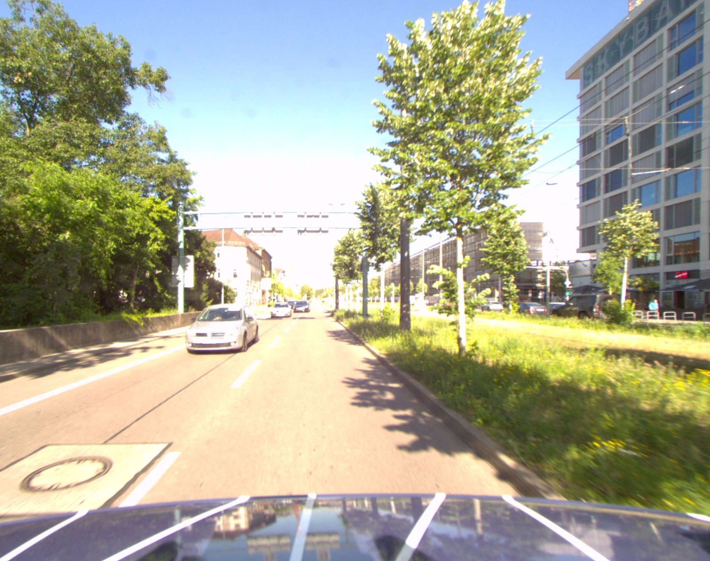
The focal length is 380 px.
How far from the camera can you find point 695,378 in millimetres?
7678

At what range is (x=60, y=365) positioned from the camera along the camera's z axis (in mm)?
8914

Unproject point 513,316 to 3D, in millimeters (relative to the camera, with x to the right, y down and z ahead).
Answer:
(10658, 2573, 27763)

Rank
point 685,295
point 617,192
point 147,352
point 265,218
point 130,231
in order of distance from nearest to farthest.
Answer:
1. point 147,352
2. point 130,231
3. point 265,218
4. point 685,295
5. point 617,192

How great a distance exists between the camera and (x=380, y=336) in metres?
13.1

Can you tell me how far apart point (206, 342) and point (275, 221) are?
44.5 ft

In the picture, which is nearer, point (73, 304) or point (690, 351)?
point (690, 351)

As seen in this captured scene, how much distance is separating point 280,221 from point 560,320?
1669cm

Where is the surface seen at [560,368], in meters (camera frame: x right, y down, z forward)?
(3.76, 1.67, 7.55)

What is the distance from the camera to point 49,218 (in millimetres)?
13368

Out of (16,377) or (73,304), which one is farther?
(73,304)

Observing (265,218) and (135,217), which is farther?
(265,218)

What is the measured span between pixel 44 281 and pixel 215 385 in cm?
1056

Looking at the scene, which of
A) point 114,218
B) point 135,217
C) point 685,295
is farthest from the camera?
point 685,295

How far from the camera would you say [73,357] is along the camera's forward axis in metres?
10.1

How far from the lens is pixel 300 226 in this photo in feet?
75.8

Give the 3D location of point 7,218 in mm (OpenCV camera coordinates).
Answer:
(-13326, -2393, 13219)

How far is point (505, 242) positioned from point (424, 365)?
24.4 meters

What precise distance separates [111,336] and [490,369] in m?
12.5

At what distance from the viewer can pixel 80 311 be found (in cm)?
1394

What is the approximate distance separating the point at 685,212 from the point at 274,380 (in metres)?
49.8

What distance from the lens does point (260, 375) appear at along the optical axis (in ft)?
26.8

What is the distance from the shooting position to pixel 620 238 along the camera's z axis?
64.7 ft
